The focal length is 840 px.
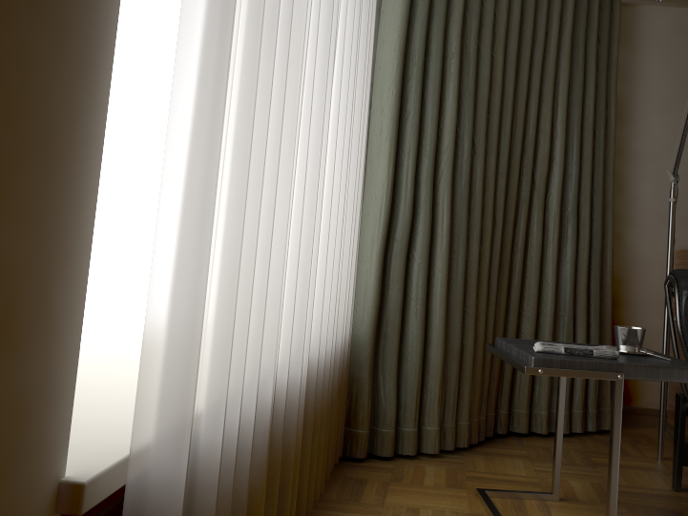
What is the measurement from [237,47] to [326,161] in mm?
1055

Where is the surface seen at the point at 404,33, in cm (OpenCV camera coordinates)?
(23, -85, 313)

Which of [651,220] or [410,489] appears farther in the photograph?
[651,220]

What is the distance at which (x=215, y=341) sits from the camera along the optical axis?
1.30 m

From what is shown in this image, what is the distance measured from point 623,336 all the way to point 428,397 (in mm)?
936

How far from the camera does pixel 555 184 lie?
381 cm

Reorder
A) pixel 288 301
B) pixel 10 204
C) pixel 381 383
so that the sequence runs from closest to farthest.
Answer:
pixel 10 204
pixel 288 301
pixel 381 383

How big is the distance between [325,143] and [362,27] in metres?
0.82

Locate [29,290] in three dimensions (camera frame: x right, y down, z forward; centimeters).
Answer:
(-33, 3, 92)

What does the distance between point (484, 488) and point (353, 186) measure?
3.58 ft

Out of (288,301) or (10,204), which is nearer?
(10,204)

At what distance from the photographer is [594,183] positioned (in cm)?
397

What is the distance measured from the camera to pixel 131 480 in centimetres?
105

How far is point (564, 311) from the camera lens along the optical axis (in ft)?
12.7

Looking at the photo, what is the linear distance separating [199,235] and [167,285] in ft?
0.26

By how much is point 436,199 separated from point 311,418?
1.27 m

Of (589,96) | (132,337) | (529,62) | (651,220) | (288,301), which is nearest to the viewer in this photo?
(288,301)

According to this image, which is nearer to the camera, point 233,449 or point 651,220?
point 233,449

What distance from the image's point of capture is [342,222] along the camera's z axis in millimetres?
2529

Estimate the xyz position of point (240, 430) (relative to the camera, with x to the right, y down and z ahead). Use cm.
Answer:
(-18, 30, 152)

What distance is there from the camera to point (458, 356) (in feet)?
11.1

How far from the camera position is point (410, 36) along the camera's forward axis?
320 centimetres

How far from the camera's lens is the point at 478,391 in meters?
3.52
